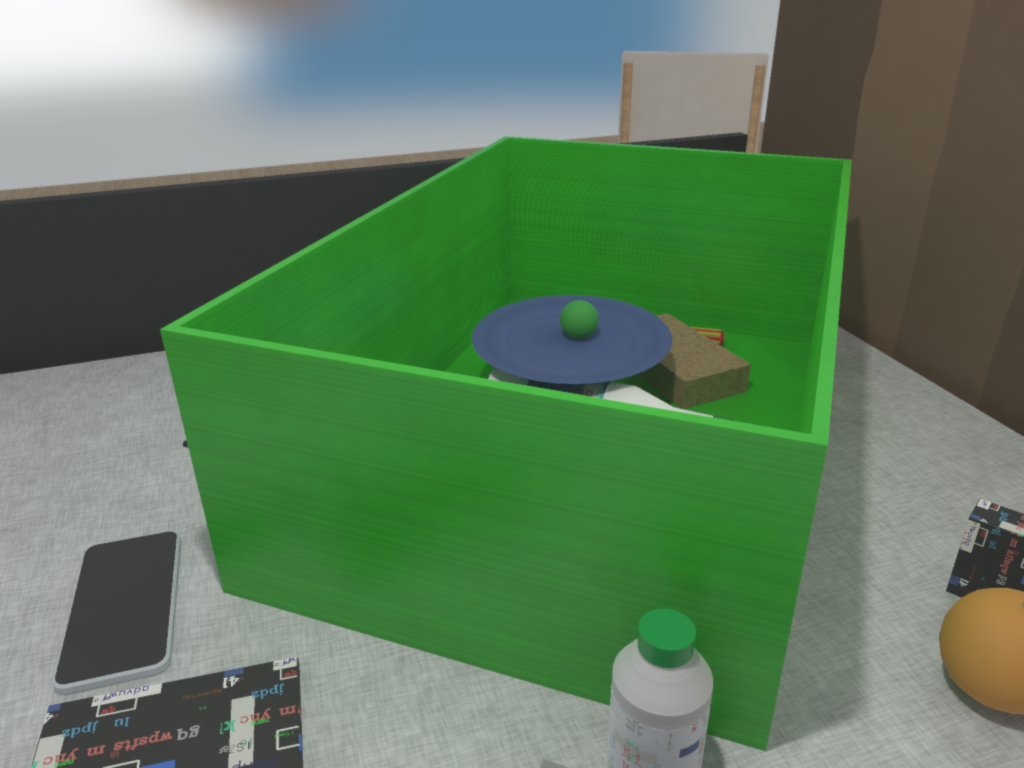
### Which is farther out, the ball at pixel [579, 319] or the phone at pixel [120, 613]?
The ball.

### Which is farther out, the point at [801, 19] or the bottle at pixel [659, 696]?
The point at [801, 19].

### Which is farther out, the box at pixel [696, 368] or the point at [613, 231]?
The point at [613, 231].

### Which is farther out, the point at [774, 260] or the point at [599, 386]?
The point at [774, 260].

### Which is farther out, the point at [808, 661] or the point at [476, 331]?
The point at [476, 331].

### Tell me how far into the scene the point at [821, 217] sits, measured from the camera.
91.4 centimeters.

